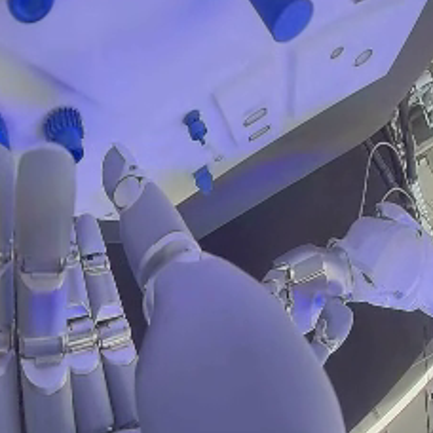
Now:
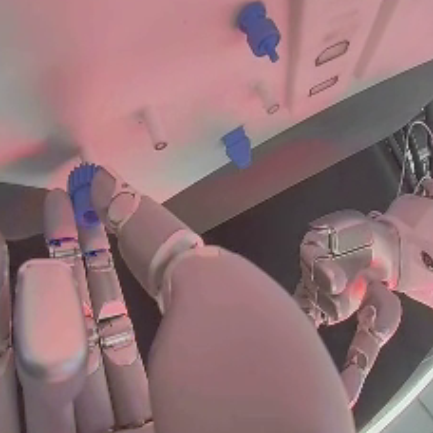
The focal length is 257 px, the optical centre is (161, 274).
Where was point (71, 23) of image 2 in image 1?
[80, 151]
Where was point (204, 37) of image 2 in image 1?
[158, 135]
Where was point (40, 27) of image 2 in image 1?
[64, 155]
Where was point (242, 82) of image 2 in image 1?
[192, 147]
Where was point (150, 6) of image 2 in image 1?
[122, 133]
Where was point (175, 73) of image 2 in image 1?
[143, 155]
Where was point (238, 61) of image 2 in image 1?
[185, 138]
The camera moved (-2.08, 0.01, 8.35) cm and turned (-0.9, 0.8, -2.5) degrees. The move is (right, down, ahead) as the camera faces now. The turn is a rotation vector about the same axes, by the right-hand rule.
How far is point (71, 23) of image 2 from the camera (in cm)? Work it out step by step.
Same point in image 1: (80, 151)
Lens distortion: too large to triangulate
Depth by eye: about 6.9 cm
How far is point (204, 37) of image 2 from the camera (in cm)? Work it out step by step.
Same point in image 1: (158, 135)
Lens distortion: too large to triangulate
Depth by eye: about 9.7 cm
